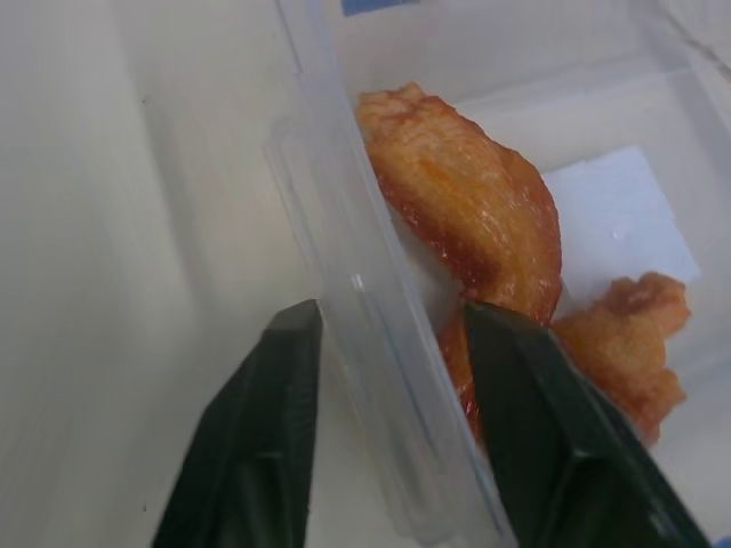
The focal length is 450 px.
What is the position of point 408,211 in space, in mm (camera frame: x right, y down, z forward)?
(13, -19, 133)

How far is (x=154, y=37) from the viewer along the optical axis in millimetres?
144

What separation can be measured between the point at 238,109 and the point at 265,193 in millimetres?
30

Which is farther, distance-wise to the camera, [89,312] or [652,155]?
[652,155]

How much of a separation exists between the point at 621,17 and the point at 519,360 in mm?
181

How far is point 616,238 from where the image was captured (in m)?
0.15

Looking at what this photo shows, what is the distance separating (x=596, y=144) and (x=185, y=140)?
141mm

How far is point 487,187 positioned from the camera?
119 mm

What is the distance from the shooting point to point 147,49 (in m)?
0.14

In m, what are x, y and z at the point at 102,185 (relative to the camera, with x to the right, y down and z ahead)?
(-0.077, -0.026, 0.130)

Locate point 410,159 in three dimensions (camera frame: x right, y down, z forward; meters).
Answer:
(0.012, -0.030, 0.115)

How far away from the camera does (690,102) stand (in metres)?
0.18

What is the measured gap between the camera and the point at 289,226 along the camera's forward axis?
13.5cm

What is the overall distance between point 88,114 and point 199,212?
46 mm

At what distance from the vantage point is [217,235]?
13.2 cm

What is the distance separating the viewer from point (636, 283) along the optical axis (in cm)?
13.7

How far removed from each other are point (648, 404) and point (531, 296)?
39 mm

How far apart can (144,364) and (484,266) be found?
95 millimetres

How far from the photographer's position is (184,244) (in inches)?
5.13

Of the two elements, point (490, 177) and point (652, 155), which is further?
point (652, 155)
